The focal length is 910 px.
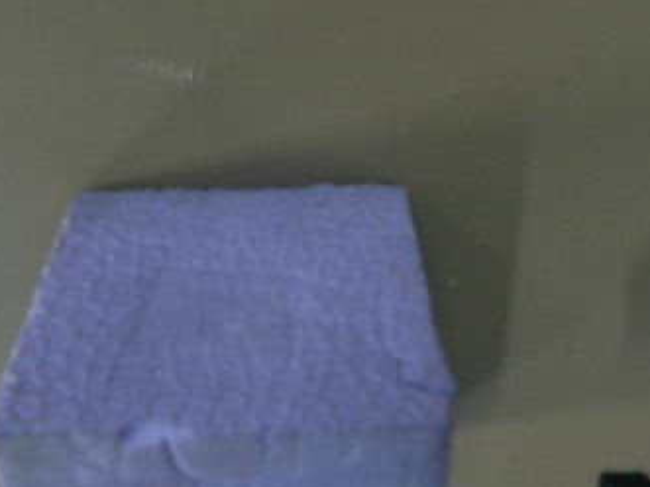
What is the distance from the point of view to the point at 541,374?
0.618ft

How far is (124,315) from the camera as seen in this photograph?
0.420 ft

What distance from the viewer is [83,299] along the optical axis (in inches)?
5.16

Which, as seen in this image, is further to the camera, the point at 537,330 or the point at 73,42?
the point at 537,330

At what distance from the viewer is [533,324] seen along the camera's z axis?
18.1 cm

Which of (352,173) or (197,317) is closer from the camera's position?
(197,317)

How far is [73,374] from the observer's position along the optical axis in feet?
0.387

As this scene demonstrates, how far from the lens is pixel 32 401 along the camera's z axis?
0.114 m

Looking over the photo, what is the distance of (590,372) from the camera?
0.619 ft

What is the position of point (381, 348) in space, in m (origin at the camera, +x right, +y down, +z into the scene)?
(0.007, 0.014, 0.123)

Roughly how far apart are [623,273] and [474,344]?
31mm

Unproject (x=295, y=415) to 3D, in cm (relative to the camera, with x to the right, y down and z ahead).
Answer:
(-0.4, 2.1, 11.3)

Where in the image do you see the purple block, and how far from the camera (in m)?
(230, 385), 0.116 m

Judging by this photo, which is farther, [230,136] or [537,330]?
[537,330]

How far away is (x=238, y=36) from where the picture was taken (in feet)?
0.475

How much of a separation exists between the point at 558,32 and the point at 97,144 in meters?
0.079

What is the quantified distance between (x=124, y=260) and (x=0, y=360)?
2.32 inches
